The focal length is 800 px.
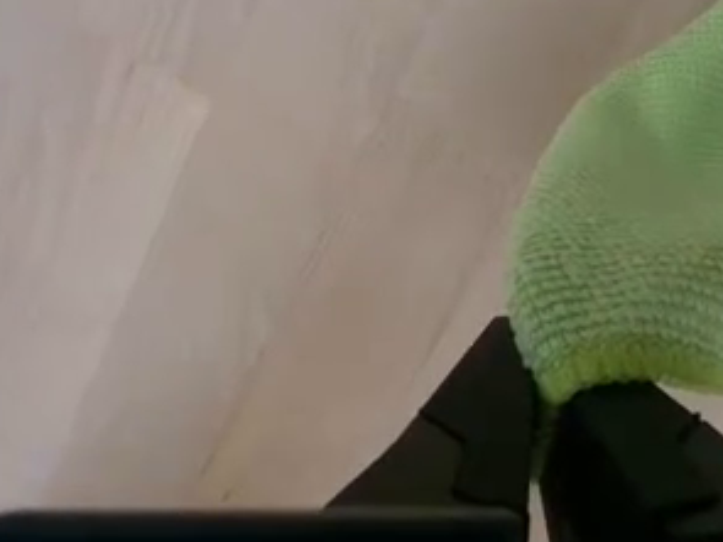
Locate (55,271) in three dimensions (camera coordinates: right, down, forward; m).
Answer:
(-0.097, 0.000, 0.270)

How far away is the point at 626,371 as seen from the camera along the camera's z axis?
8.6cm

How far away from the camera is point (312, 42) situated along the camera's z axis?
22.7 cm

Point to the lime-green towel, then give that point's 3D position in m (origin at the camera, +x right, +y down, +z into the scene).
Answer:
(589, 354), at (0.026, 0.009, 0.087)

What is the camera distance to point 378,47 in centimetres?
22.3

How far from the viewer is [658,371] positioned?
0.296 feet

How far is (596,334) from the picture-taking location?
3.48 inches

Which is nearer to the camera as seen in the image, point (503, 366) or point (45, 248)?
point (503, 366)

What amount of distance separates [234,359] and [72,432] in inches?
2.67

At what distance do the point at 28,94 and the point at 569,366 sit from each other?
0.215m

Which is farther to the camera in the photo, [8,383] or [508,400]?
[8,383]

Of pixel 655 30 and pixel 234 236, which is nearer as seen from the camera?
pixel 655 30

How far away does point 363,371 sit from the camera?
0.844ft

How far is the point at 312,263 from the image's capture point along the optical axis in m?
0.249

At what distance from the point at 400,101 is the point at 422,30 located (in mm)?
21

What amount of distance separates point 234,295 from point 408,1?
106 millimetres

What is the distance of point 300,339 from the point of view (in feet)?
0.848

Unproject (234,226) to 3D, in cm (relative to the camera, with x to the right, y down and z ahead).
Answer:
(-3.8, -1.4, 25.1)
